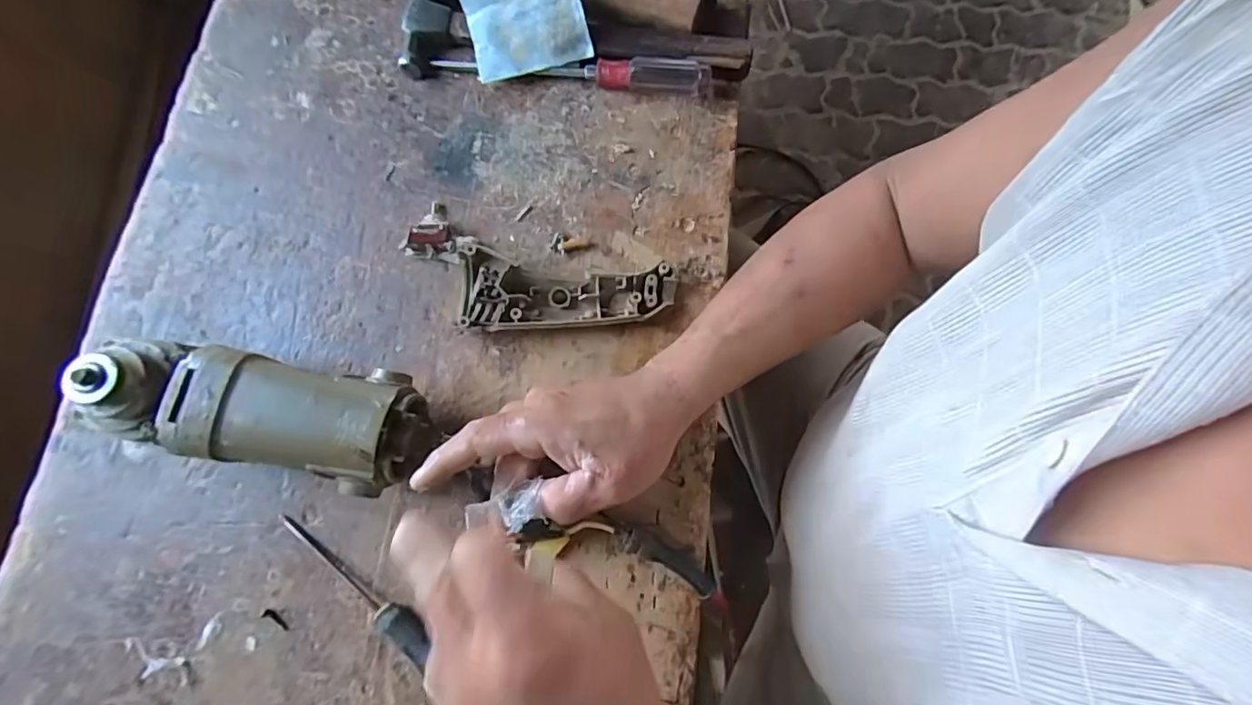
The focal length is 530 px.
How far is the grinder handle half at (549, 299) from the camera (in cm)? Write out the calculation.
Opposite edges: (465, 282), (674, 304)
Actual size across the line of sight ~ 15.5 cm
Size in pixels = sqrt((674 - 465)**2 + (304 - 282)**2) = 210 px
Depth = focal length * actual size / size in pixels = 530 * 15.5 / 210 = 39.1 cm
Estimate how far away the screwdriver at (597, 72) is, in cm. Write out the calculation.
Opposite edges: (430, 61), (712, 79)
Actual size across the line of sight ~ 23.3 cm
Size in pixels = sqrt((712 - 430)**2 + (79 - 61)**2) = 283 px
Depth = focal length * actual size / size in pixels = 530 * 23.3 / 283 = 43.6 cm
